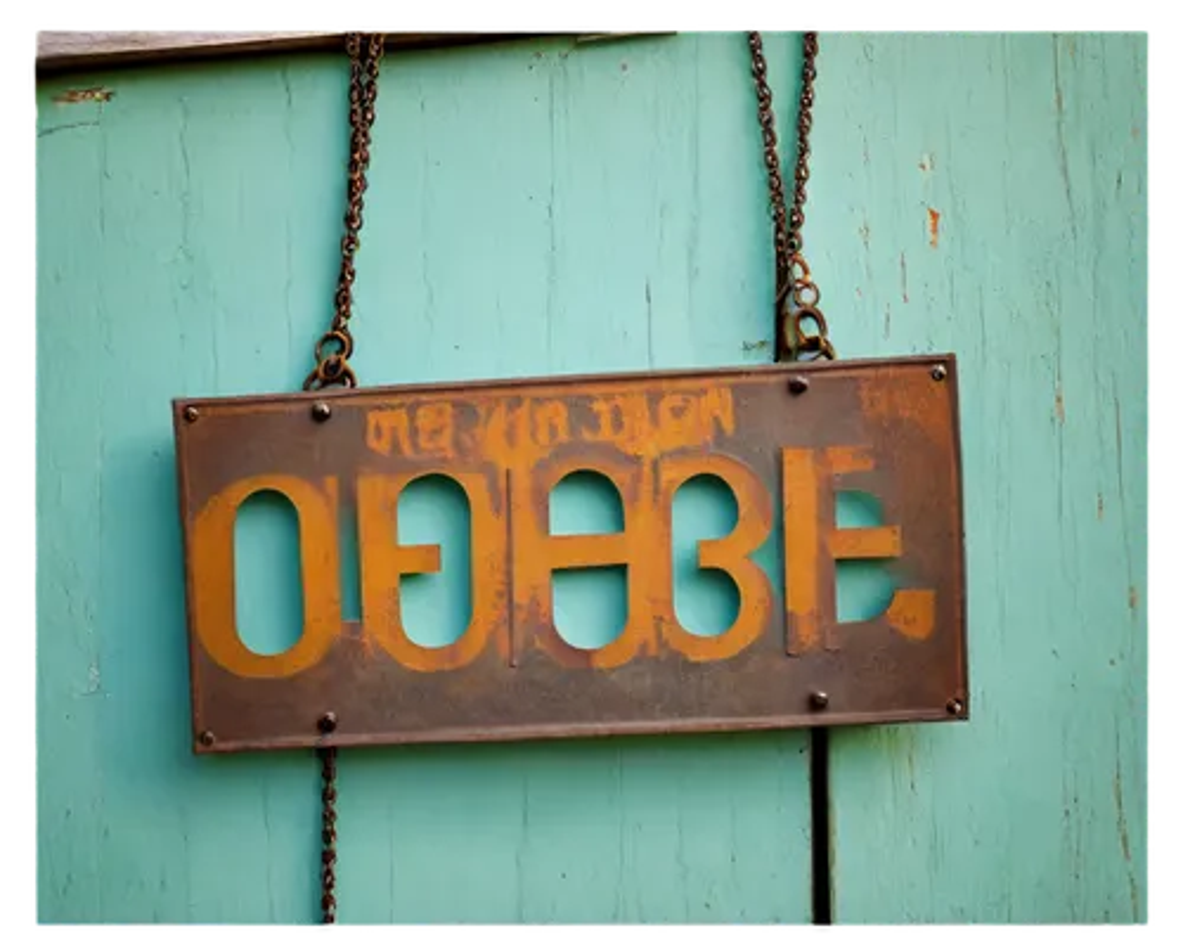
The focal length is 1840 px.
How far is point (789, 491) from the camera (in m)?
0.773
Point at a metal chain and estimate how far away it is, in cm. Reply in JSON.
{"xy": [360, 126], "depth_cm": 79.6}
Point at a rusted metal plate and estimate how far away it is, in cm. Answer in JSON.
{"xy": [521, 555], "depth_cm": 77.6}
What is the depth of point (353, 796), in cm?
79.8
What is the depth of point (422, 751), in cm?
79.8
